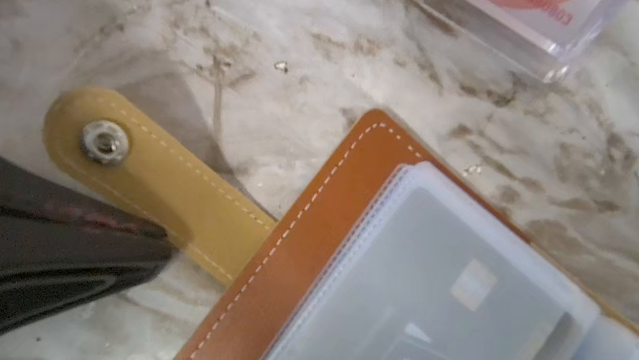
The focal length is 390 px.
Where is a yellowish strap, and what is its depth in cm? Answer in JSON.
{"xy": [162, 185], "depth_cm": 10.4}
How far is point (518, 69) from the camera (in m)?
0.12
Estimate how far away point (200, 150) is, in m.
0.11
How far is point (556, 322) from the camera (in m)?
0.10
